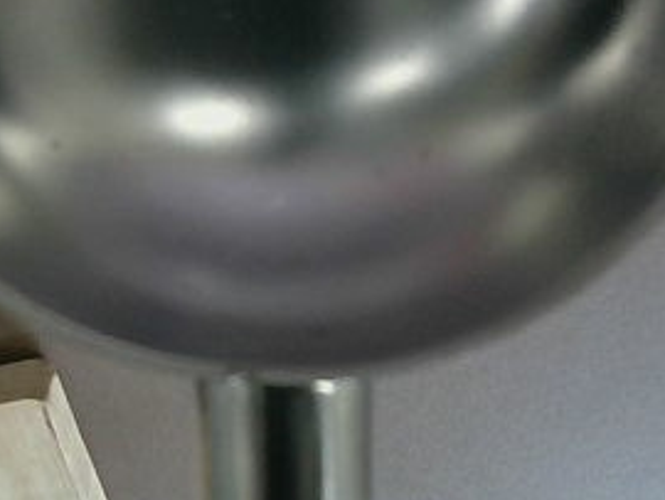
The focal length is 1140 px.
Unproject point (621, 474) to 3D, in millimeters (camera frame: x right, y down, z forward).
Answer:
(75, 59, 315)

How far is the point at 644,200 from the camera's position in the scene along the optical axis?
0.413 ft

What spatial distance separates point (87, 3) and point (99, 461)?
195 mm

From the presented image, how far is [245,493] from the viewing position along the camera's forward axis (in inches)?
3.88

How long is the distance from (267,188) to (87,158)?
1.9 centimetres

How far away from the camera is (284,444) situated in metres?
0.097

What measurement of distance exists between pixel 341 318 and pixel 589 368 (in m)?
0.194

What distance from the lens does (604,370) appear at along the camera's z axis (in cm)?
29.5

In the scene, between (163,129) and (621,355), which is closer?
(163,129)

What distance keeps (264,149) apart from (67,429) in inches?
6.74

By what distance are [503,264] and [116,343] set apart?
1.62 inches

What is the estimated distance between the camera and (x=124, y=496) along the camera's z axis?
0.299 m

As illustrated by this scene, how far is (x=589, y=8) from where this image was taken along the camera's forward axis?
12.5 cm

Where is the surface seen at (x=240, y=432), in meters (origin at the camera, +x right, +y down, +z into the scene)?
(-0.008, 0.016, 0.099)

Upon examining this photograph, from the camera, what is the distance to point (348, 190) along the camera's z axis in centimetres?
12.2

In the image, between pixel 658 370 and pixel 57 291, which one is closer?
pixel 57 291

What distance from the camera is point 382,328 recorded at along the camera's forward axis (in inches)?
4.39

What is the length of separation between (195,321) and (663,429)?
0.736 feet

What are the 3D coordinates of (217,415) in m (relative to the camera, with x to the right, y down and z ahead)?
(-0.010, 0.015, 0.102)

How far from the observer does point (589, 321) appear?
0.937 feet

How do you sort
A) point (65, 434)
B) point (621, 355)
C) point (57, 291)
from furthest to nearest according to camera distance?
point (621, 355) → point (65, 434) → point (57, 291)

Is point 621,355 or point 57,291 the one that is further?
point 621,355

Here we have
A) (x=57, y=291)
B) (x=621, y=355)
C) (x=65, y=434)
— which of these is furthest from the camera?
(x=621, y=355)
